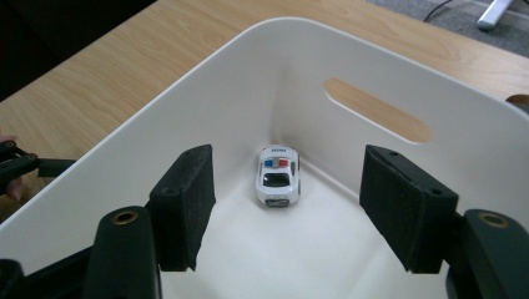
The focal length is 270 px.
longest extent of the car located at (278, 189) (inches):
2.4
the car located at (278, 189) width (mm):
38
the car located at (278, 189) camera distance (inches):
9.6
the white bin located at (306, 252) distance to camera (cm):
24.3
